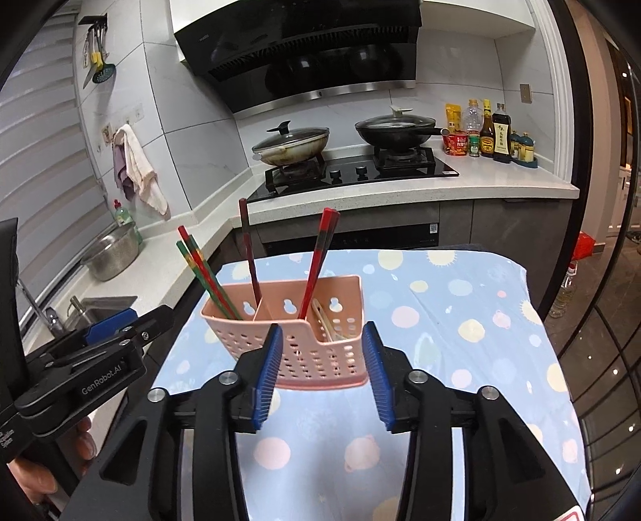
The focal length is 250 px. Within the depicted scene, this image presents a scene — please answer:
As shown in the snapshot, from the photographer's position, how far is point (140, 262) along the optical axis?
67.0 centimetres

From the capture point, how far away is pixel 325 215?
0.22 meters

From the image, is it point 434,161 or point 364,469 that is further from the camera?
point 434,161

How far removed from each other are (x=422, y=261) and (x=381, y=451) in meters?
0.36

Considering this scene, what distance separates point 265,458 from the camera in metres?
0.24

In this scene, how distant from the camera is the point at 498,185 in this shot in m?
0.60

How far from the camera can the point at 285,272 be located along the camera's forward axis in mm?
529

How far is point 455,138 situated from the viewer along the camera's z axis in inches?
34.05

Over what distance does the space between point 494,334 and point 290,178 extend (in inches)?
34.08

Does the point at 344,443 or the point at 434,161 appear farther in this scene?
the point at 434,161

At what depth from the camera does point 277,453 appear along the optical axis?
24.3 cm

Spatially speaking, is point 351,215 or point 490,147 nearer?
point 351,215

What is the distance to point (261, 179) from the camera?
1.13 m

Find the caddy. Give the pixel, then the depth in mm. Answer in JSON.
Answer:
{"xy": [321, 361], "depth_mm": 273}

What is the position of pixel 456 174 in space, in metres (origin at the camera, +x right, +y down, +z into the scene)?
(0.441, -0.314, 0.691)

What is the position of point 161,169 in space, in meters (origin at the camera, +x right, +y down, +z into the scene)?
(-0.556, -0.347, 0.678)

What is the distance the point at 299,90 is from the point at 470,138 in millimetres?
803

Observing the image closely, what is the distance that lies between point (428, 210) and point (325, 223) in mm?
585
